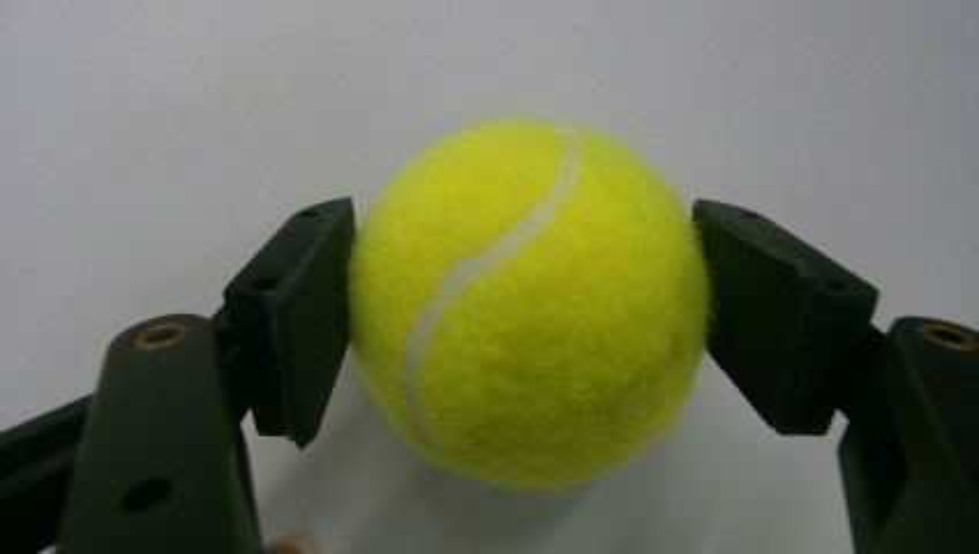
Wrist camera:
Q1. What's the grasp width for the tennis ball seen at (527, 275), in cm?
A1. Looks like 6.4 cm.

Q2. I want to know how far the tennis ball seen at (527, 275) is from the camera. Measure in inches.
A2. 2.9 in from the camera.

